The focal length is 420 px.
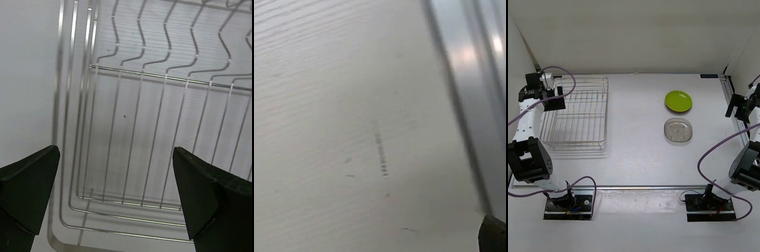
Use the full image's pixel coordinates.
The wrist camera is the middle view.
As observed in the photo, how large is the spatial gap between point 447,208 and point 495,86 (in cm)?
8.9

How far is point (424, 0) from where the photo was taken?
0.281 meters

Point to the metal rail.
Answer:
[499, 74]

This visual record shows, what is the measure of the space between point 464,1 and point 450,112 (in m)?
0.071

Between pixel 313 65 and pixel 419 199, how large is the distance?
11.6 centimetres

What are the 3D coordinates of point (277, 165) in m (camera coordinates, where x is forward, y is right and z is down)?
(0.291, -0.072, 0.028)

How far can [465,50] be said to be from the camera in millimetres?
284

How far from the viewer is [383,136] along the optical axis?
0.945 feet

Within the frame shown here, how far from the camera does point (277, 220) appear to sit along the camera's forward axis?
0.296 meters

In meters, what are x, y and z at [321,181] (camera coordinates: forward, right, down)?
(0.292, -0.041, 0.039)

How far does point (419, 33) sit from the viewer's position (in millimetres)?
281

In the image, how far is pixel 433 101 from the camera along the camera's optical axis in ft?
0.936

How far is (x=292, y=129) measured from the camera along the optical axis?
28.8 centimetres

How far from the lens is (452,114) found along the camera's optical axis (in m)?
0.286

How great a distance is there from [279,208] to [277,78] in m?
0.090
